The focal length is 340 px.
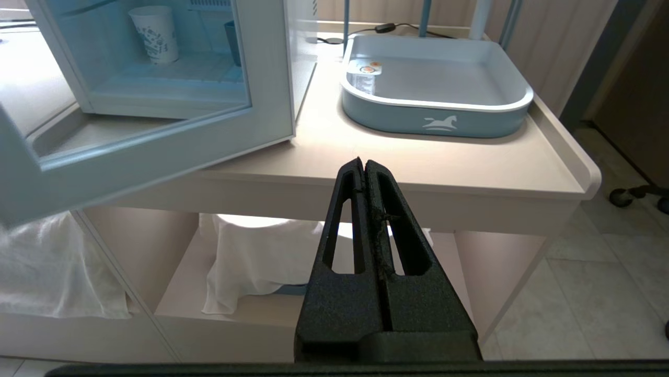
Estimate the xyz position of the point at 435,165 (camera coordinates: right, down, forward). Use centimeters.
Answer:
(15.4, -3.8, 51.5)

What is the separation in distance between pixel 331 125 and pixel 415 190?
194 millimetres

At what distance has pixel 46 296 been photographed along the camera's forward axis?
86.4 cm

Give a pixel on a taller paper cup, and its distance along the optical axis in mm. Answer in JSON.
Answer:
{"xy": [154, 33], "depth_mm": 614}

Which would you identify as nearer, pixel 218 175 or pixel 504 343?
pixel 218 175

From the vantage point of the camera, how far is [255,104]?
0.50 m

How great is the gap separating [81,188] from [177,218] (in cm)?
54.6

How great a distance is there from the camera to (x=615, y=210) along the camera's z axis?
174.9 centimetres

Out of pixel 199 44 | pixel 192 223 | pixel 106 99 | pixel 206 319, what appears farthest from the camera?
pixel 192 223

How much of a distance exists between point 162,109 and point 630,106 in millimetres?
2597

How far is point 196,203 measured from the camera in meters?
0.55

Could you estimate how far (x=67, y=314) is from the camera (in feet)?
2.81

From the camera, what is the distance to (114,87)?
57.9 cm

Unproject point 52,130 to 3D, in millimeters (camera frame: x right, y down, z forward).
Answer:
(-448, -95, 533)

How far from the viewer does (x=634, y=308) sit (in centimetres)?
137.4

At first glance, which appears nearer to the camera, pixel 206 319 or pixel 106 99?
pixel 106 99

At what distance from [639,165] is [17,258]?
2894 millimetres

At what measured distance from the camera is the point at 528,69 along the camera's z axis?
103.4 cm
